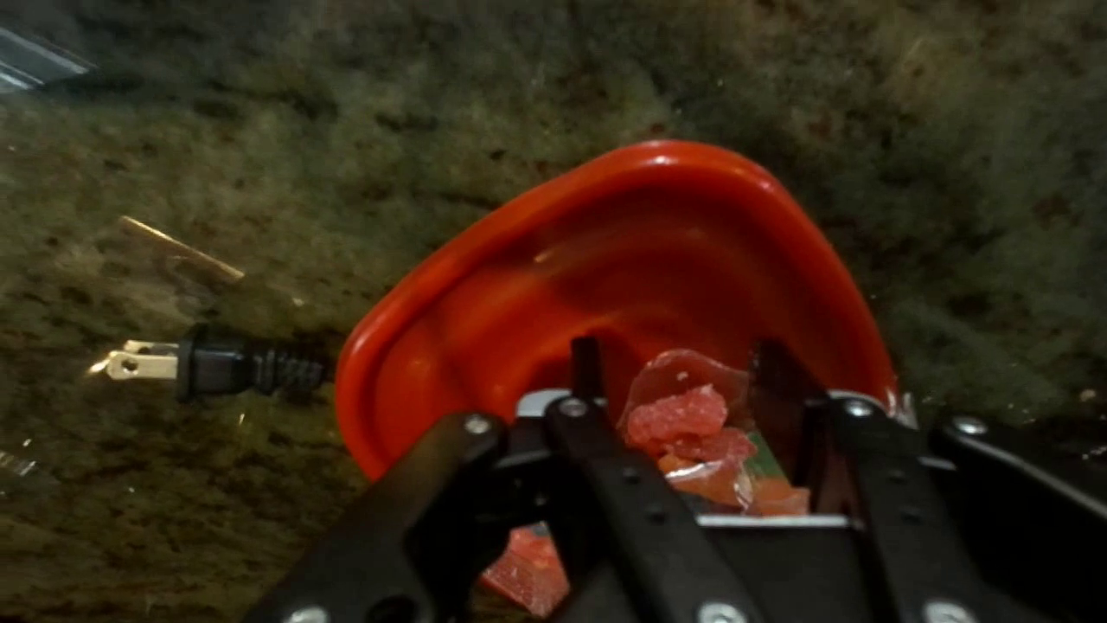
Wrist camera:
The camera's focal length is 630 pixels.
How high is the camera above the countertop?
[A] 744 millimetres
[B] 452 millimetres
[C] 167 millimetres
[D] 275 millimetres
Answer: [C]
